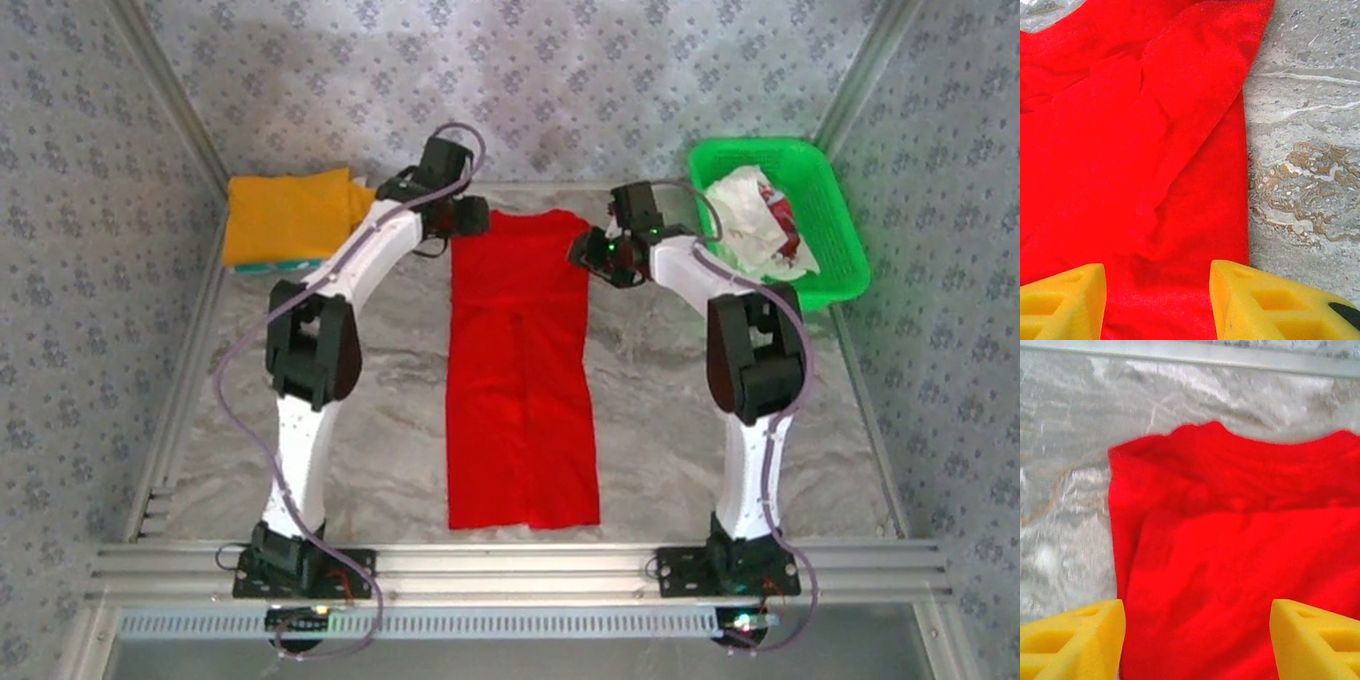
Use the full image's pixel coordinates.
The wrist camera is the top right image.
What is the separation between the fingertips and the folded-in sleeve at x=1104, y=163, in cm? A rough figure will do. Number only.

10

